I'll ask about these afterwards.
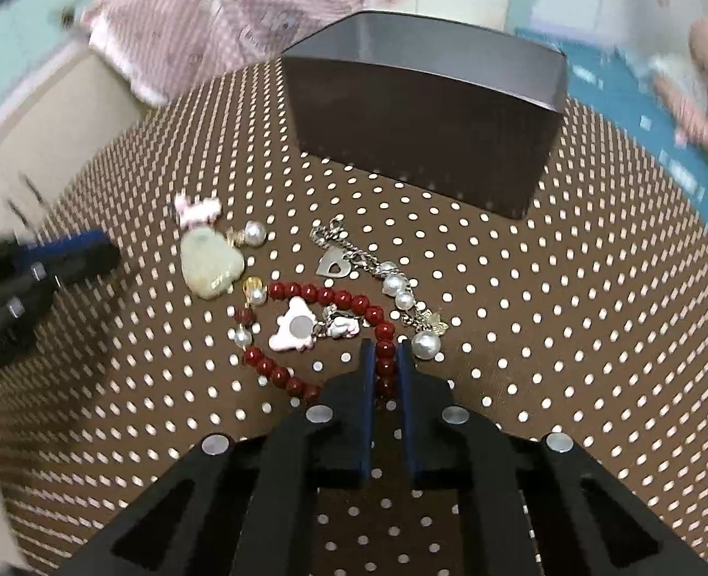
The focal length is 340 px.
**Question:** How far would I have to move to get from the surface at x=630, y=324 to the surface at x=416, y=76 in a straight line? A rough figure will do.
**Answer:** 6in.

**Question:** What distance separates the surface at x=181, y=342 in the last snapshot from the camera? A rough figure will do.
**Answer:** 6in.

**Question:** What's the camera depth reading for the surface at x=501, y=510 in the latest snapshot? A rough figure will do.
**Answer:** 2in.

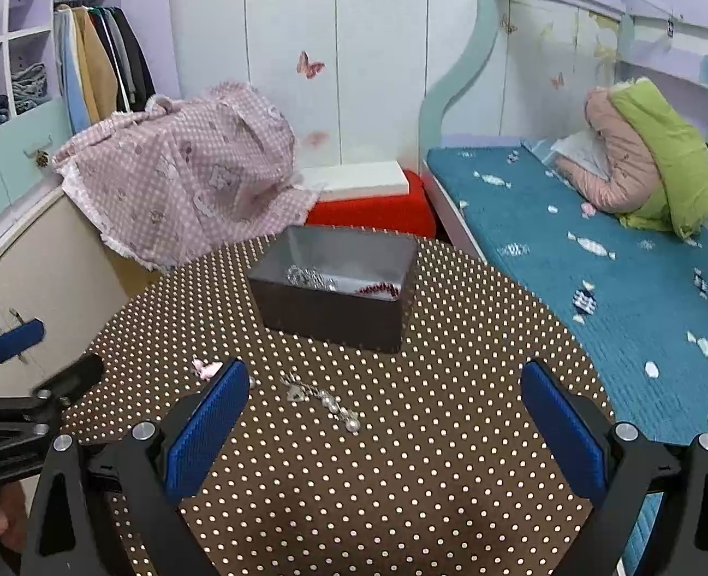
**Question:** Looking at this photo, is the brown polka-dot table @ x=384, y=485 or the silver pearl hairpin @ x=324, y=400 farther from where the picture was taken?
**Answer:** The silver pearl hairpin.

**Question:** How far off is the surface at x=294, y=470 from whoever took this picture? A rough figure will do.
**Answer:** 9in.

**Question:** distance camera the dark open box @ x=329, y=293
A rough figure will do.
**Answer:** 11in.

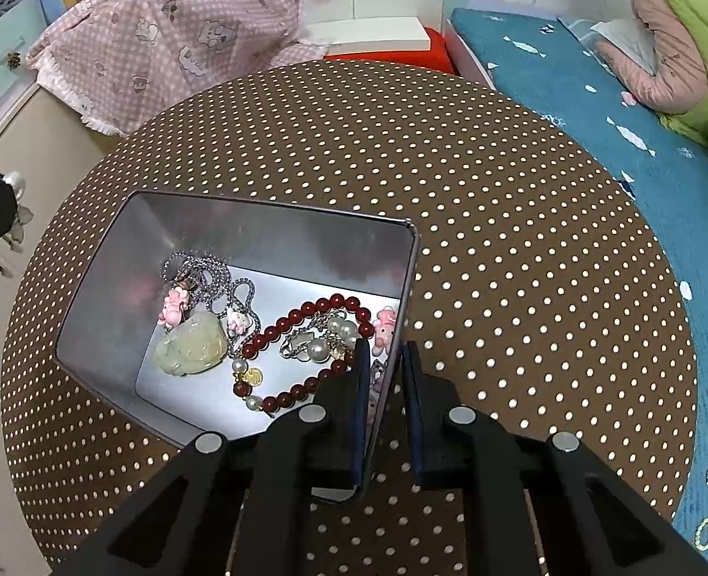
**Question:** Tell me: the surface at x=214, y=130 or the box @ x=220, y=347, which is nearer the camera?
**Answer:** The box @ x=220, y=347.

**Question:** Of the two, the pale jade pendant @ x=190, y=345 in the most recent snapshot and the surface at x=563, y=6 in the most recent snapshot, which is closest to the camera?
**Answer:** The pale jade pendant @ x=190, y=345 in the most recent snapshot.

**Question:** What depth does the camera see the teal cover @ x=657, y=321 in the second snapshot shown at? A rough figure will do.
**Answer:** 23in.

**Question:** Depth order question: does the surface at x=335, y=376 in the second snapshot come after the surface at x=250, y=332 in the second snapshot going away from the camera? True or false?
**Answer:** False.

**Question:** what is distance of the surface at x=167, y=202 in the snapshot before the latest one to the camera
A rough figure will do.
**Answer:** 32in.

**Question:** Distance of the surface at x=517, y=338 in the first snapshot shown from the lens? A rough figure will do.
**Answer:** 5in.

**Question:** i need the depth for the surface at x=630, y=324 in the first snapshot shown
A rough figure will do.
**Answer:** 5in.

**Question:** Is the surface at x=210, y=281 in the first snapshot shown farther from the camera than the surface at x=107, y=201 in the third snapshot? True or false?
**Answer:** False.

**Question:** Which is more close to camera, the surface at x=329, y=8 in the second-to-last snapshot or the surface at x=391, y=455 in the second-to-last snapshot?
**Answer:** The surface at x=391, y=455 in the second-to-last snapshot.

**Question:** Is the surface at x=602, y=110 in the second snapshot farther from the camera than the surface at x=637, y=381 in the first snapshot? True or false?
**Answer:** True.

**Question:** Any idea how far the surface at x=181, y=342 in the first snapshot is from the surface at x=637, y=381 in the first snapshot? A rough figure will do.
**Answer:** 8in.

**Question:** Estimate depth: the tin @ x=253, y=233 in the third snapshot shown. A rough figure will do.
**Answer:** 6in.

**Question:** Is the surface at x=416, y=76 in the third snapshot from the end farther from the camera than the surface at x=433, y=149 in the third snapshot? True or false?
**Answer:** False.

